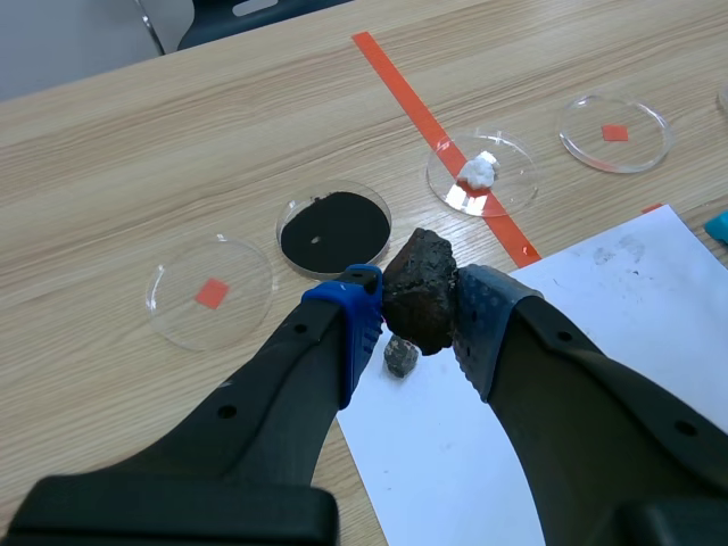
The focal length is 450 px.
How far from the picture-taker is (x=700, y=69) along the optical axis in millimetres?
427

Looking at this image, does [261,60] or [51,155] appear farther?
[261,60]

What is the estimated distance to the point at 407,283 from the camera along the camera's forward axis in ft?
0.46

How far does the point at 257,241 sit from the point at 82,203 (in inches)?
6.29

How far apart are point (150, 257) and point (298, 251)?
114 mm

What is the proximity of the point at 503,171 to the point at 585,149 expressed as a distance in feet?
0.25

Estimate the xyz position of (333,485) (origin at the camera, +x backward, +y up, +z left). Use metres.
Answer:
(-0.257, -0.118, 0.020)

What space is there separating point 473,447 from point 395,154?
24.4 cm

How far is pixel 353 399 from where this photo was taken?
0.920 ft

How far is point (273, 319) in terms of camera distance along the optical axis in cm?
31.1

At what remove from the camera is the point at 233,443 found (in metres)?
0.07

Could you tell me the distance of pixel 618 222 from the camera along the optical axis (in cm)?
34.2

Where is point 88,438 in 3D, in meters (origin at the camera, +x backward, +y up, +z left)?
(-0.275, -0.098, 0.174)

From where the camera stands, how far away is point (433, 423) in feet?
0.89

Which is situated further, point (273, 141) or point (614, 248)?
point (273, 141)

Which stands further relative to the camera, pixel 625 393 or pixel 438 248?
pixel 438 248

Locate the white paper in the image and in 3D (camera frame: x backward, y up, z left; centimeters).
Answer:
[614,302], at (-30.8, -1.4, -17.1)

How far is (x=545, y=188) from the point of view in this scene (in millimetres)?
361
